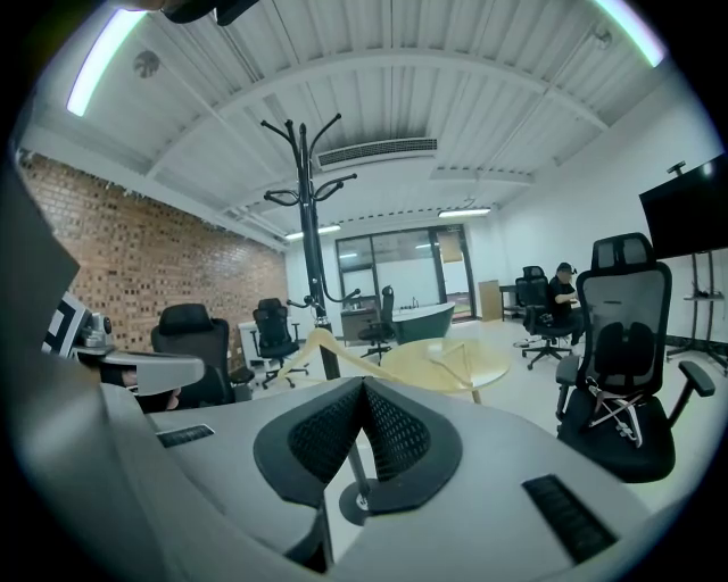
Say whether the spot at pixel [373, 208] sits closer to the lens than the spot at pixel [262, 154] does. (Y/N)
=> N
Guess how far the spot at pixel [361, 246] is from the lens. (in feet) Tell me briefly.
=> Close to 19.1 feet.
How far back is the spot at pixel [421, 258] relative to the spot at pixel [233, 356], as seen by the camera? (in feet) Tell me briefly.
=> 8.6 feet farther.
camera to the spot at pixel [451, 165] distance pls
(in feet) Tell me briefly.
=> About 9.5 feet from the camera.
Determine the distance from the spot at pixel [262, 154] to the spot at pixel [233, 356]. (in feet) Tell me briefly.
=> About 12.3 feet, straight-line.
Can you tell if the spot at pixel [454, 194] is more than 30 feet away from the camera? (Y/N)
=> N
